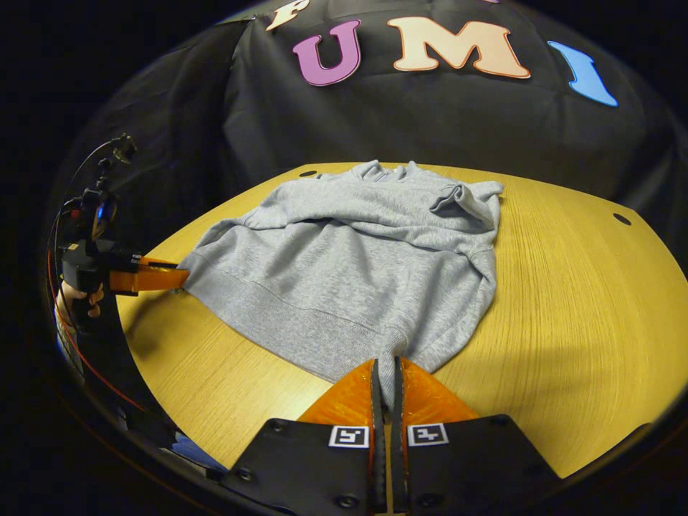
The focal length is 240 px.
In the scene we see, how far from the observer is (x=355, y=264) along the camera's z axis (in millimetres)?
235

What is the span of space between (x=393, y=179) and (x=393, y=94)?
33.5cm

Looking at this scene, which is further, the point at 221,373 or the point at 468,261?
the point at 468,261

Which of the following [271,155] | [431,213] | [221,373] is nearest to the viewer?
[221,373]

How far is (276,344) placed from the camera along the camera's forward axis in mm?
180

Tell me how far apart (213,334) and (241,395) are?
89mm

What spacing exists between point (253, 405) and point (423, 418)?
0.140 metres

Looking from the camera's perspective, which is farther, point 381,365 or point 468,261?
point 468,261

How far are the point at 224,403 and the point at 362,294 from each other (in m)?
0.173

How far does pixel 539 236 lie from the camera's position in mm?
245

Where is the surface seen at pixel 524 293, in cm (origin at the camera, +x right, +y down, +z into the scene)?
(17.6, 4.0, 17.5)

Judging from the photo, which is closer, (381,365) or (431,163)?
(381,365)

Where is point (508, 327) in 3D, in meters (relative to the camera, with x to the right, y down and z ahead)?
(0.136, 0.067, 0.151)

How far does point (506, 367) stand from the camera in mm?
123

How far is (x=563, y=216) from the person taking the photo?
0.284 meters

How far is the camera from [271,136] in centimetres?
78.8

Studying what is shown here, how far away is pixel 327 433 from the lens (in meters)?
0.059

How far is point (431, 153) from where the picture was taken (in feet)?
1.921

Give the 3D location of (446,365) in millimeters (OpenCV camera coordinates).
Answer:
(72, 90, 141)

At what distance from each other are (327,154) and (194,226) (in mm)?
521

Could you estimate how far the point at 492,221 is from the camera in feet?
0.831

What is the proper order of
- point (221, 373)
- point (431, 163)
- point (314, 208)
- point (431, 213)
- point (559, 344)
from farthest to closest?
point (431, 163) > point (314, 208) > point (431, 213) > point (221, 373) > point (559, 344)

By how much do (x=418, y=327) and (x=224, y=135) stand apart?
1.208 meters
